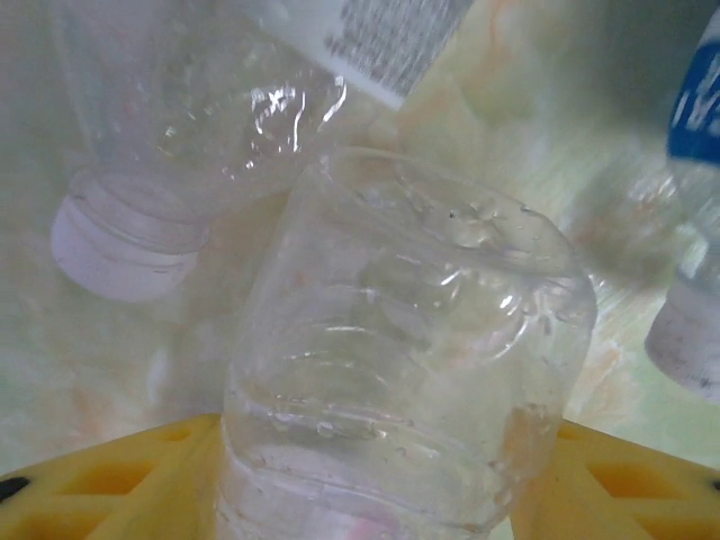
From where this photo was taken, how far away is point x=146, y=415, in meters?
I'd estimate 0.179 m.

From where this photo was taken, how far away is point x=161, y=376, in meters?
I'd estimate 0.170 m.

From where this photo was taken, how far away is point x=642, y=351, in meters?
I'd estimate 0.134 m.

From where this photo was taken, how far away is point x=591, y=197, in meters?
I'd estimate 0.121 m.

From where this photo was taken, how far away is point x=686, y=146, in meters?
I'd estimate 0.086 m.

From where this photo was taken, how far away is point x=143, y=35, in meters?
I'd estimate 0.124 m.

